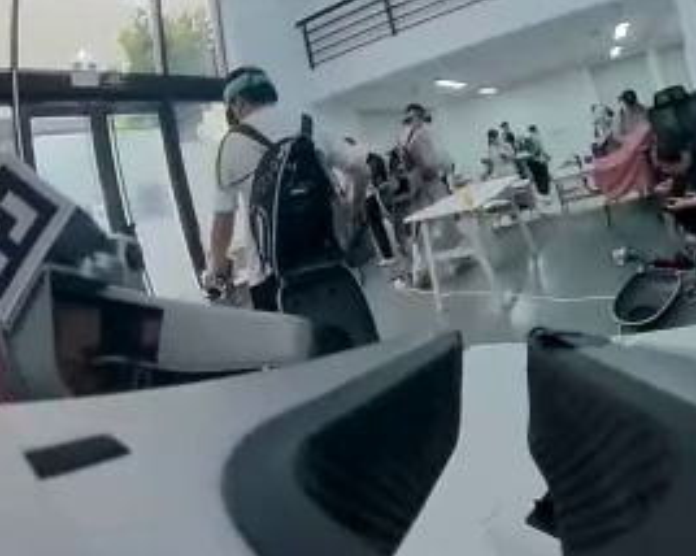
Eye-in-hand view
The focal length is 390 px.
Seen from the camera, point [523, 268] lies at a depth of 3.3 m.
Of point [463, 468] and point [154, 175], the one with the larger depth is point [154, 175].
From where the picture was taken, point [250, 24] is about 4.9 m away.
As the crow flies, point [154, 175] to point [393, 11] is 3.6 m.
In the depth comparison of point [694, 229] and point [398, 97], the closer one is point [694, 229].
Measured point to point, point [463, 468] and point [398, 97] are 5.6 m apart.
